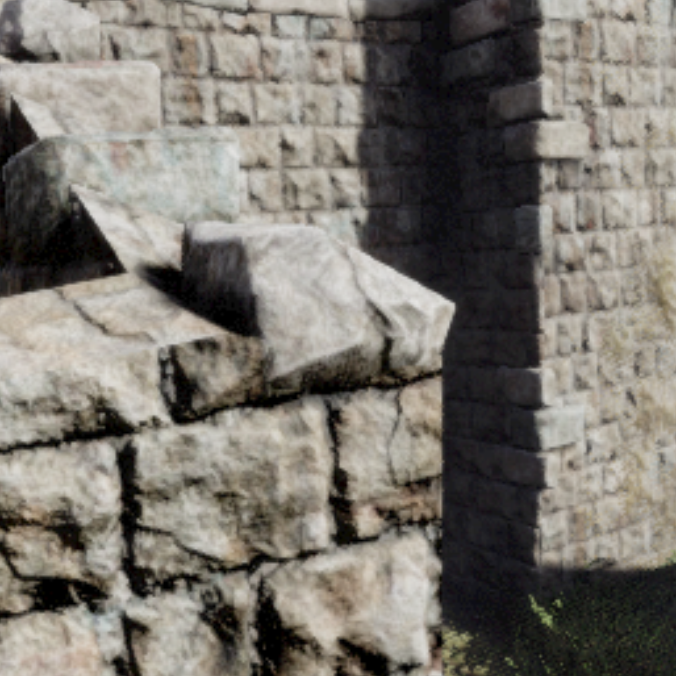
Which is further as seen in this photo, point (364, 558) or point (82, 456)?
point (364, 558)

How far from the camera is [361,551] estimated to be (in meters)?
2.63

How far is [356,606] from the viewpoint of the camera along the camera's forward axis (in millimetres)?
2629

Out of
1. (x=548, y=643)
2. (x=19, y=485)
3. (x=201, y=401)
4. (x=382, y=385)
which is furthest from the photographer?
(x=548, y=643)

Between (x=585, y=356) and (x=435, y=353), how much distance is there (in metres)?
7.30

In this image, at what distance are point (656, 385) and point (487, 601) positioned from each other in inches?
122

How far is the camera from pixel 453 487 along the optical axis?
10.2m

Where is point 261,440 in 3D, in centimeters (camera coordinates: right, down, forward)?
(-23, 30, 240)

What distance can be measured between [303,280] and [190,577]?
0.90 meters

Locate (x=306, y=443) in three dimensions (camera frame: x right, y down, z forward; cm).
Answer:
(-11, 31, 248)

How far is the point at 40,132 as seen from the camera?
355cm

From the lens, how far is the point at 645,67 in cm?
1001

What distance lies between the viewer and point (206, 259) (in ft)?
8.60

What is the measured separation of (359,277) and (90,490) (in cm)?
98

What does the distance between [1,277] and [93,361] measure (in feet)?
8.04

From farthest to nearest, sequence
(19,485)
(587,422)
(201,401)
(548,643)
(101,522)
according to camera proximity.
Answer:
(587,422)
(548,643)
(201,401)
(101,522)
(19,485)

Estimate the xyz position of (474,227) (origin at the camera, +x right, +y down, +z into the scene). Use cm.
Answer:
(135, -113, 970)

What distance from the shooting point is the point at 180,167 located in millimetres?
3505

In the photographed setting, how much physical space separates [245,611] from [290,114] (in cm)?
696

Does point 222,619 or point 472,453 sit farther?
point 472,453

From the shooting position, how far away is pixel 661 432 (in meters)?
10.7

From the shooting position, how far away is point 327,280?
2480mm

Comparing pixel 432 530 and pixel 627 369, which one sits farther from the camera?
pixel 627 369
